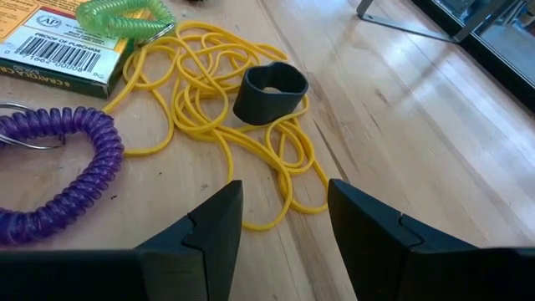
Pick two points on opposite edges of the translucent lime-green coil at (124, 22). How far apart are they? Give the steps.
Real size: about 5.2 cm
Endpoints: (78, 22), (175, 22)
Size in pixels = 175 - 78 = 97 px
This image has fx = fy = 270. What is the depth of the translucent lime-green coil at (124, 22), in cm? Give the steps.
Distance = focal length * real size / size in pixels = 270 * 5.2 / 97 = 14.5 cm
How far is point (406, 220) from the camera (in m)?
0.071
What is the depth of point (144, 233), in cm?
9.9
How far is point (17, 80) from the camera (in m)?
0.117
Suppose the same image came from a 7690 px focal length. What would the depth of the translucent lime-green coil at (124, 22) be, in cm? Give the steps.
Distance = focal length * real size / size in pixels = 7690 * 5.2 / 97 = 412.2 cm
